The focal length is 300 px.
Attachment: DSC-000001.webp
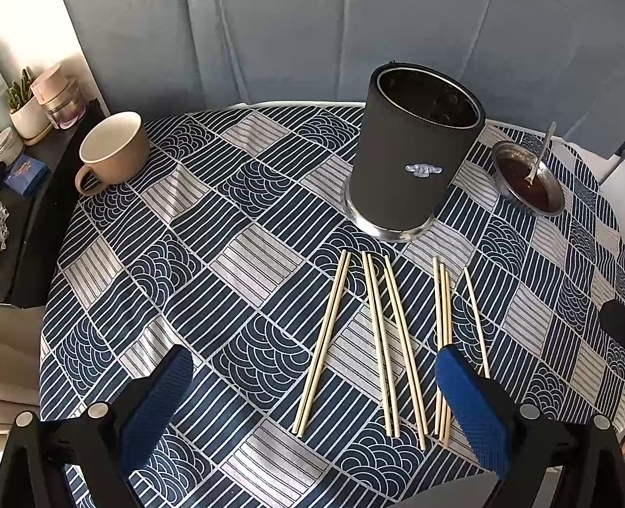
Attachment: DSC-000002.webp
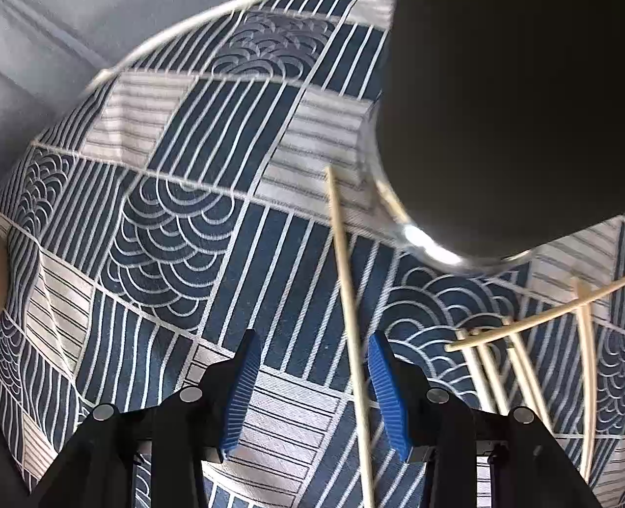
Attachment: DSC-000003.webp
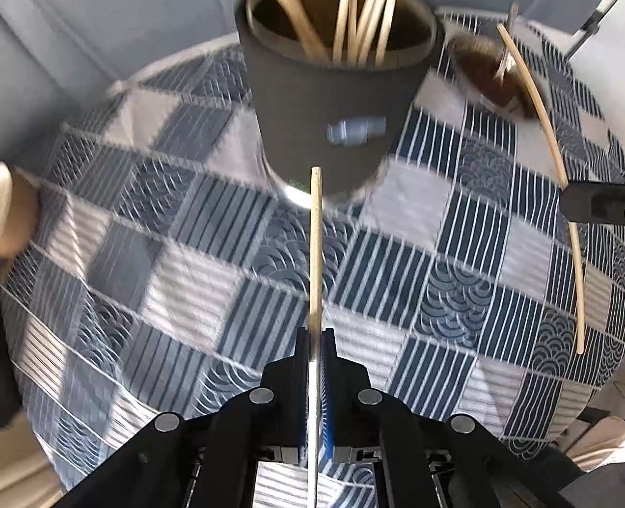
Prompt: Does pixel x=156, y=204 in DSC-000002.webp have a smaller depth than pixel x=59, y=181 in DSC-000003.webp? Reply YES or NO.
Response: YES

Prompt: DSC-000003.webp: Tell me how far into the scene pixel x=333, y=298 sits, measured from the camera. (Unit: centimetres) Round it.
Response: 26 cm

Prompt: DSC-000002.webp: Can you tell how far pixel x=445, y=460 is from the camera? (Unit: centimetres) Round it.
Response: 5 cm

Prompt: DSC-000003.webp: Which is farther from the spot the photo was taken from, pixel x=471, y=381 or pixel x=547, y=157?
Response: pixel x=547, y=157

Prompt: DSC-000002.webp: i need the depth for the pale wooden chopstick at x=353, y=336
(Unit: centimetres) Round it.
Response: 13 cm

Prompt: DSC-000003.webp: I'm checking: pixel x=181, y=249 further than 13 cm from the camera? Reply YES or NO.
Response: YES

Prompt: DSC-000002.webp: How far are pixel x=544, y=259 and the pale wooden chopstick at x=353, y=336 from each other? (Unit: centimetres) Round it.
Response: 12 cm

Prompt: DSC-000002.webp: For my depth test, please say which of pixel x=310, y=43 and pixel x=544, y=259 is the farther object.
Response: pixel x=310, y=43

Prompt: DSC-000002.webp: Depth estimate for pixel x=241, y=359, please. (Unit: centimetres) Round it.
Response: 10 cm

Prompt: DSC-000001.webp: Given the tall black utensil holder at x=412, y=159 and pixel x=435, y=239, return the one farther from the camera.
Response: pixel x=435, y=239

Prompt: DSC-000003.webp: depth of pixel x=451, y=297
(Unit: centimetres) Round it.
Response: 26 cm

